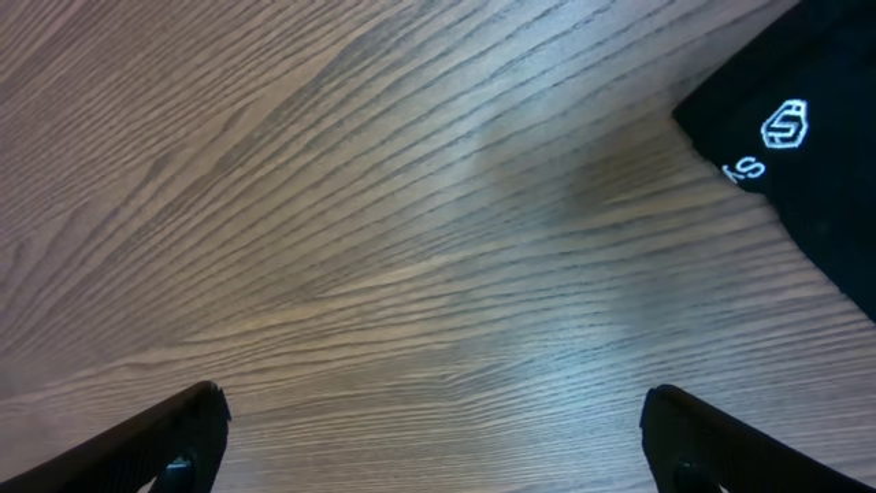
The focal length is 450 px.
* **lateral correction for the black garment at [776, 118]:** right: 128 millimetres
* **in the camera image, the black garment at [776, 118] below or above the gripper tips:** above
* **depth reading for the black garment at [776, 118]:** 165 millimetres
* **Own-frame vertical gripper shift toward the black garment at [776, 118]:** up
